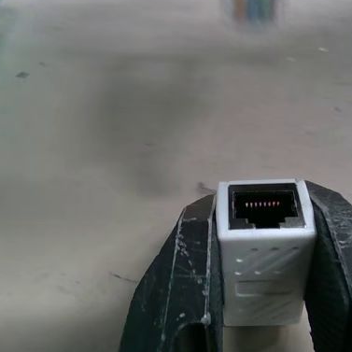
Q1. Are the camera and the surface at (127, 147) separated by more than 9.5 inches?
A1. Nope.

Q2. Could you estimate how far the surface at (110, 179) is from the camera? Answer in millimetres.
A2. 118 millimetres.

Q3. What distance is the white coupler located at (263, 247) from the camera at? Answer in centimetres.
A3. 7.1 centimetres.

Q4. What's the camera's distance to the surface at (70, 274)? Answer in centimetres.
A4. 9.8 centimetres.

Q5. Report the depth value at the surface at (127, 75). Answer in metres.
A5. 0.157 metres.

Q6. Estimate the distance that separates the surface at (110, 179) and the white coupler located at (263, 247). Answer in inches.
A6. 2.4 inches.

